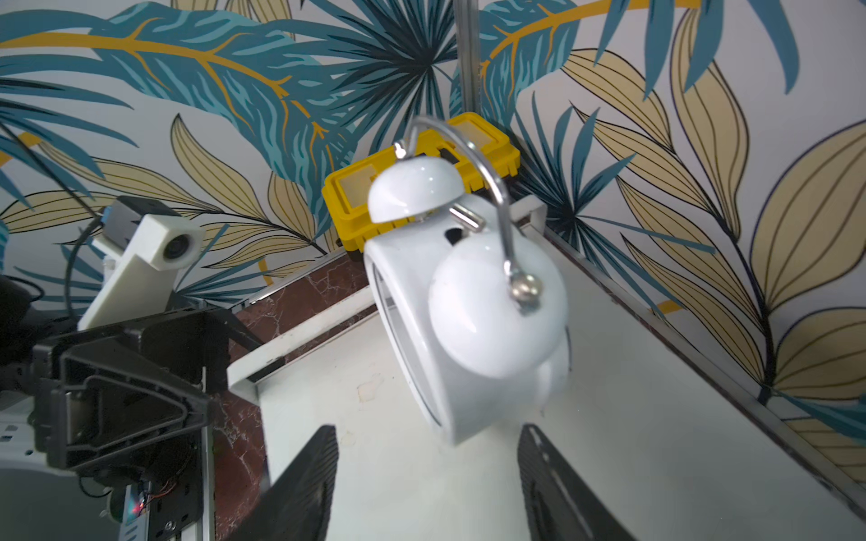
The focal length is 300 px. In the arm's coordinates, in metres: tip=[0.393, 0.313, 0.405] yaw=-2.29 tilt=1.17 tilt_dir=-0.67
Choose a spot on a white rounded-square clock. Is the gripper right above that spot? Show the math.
White rounded-square clock: pixel (431, 291)
Spot straight below the gripper: (441, 471)
Offset right in the image ≈ 0.004 m
Offset up in the image ≈ 0.032 m
Image right, in the arm's axes = (cos(yaw), sin(yaw)) = (cos(-2.29), sin(-2.29)) = (-0.659, -0.752)
Image up, in the arm's axes = (-sin(yaw), cos(yaw)) = (0.752, -0.659)
Move = offset right × image right + offset up × image up = 0.004 × (-0.659, -0.752) + 0.032 × (0.752, -0.659) = (0.021, -0.024) m
Goal = tip + move = (0.393, 0.313) + (0.021, -0.024) = (0.414, 0.289) m
Distance to move = √(0.021² + (-0.024)²) = 0.032 m
Lined up (within 0.02 m)? 0.032 ≥ 0.02, so no
